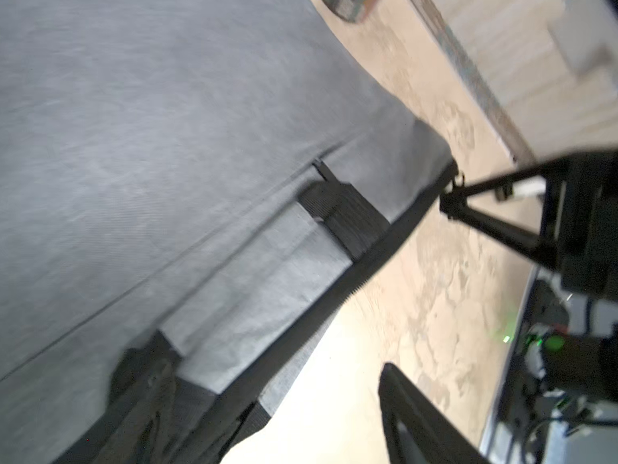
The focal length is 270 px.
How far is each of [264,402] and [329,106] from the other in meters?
0.214

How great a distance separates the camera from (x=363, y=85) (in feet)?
0.817

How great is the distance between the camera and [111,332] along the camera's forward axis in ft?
0.401

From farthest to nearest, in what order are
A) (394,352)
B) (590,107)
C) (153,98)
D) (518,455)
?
1. (590,107)
2. (518,455)
3. (394,352)
4. (153,98)

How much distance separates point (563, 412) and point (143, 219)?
476mm

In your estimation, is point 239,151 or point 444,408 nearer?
point 239,151

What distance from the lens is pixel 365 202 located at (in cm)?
19.1

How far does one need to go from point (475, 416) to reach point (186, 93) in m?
0.383

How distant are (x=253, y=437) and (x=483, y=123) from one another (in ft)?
1.589

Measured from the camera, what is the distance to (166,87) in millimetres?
156

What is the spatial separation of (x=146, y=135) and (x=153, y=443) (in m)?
0.140

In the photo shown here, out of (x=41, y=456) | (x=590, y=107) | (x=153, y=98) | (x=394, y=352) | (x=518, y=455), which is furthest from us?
(x=590, y=107)

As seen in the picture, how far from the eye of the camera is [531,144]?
0.519m

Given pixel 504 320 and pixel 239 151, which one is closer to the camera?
pixel 239 151

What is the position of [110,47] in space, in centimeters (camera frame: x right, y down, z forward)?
(-11.6, -10.1, 14.4)

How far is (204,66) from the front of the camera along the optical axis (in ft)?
0.557

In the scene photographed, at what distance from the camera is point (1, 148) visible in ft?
0.375

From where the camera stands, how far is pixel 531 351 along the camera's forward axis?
0.369 meters

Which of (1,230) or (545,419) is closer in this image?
(1,230)

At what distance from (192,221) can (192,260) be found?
0.021 m

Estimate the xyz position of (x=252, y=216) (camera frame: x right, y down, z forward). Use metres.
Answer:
(-0.036, -0.009, 0.165)

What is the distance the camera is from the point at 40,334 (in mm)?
110

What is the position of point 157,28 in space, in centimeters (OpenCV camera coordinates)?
(-9.7, -12.1, 15.9)
